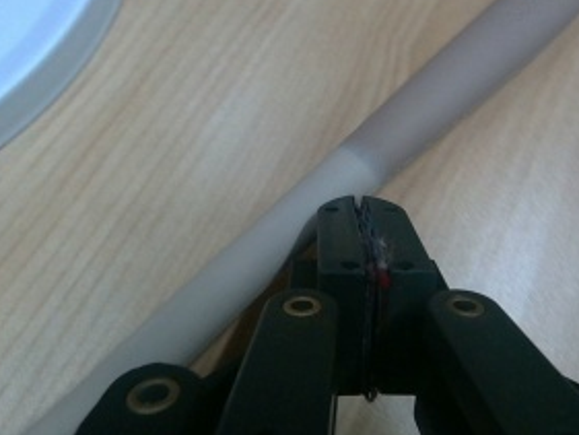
the grey shaft at [435, 108]/the surface at [155, 372] farther from lens ... grey shaft at [435, 108]
sensor-to-surface at [361, 147] distance (millimetres) ... 109
camera-to-surface at [83, 190] distance (millimetres) ... 128
camera-to-surface at [248, 40] distance (millimetres) ... 146
the surface at [225, 122] distance to camera (millimetres) ... 135
the surface at [361, 147] ↔ the grey shaft at [435, 108] distance (millimetres) ... 32
depth reading for the surface at [534, 48] (millimetres) ... 138
camera depth of the surface at [439, 46] (millimetres) ... 143
